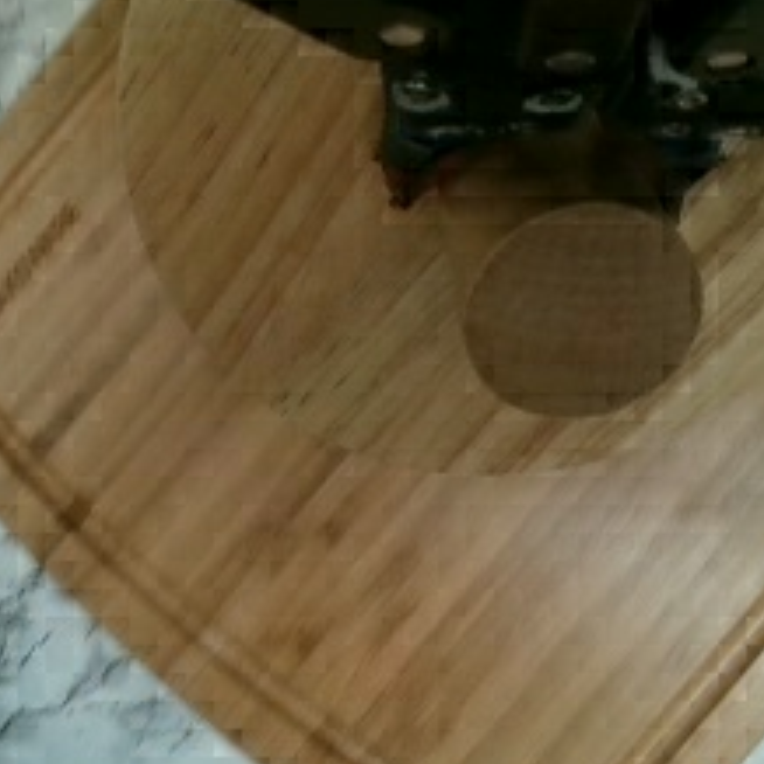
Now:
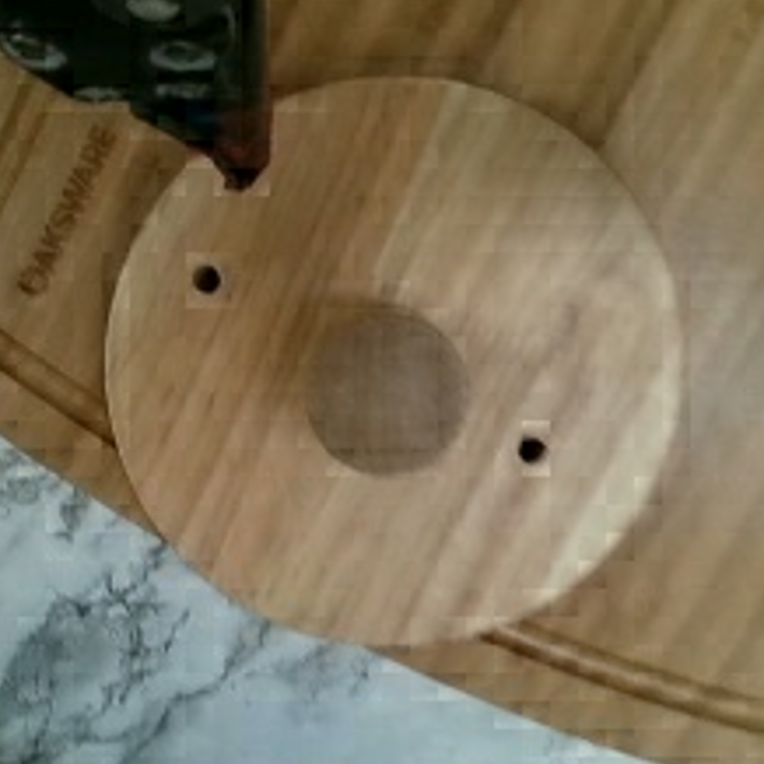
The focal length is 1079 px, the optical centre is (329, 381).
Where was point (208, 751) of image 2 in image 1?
out of view
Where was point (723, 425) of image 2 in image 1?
[535, 573]
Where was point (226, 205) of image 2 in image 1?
[139, 280]
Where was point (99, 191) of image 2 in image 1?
[59, 253]
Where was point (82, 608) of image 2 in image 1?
out of view
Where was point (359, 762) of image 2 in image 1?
out of view
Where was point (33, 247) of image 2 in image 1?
out of view
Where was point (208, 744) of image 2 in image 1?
[35, 762]
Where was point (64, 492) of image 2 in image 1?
out of view
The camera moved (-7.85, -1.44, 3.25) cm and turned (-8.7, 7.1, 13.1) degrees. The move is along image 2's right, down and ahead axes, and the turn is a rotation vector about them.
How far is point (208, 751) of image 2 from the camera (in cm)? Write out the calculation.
In image 1: out of view, so can't triangulate
Estimated depth ≈ 32.3 cm
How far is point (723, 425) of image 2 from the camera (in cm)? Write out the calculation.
In image 1: (535, 573)
Lens distortion: small
Without the rotation = (535, 573) rotated by (8.7, -7.1, -13.1) degrees = (417, 372)
Disparity in x = 417 − 723 = -306 px
Pixels from centre = 417 − 329 = 88 px
Depth = (focal length × move right − pixels from centre × move ahead) ÷ disparity = (1079 × (-7.85) − 88 × 3.25) ÷ (-306) = (-8470.15 − 286) ÷ (-306) = -8756.15 ÷ (-306) = 28.6 cm
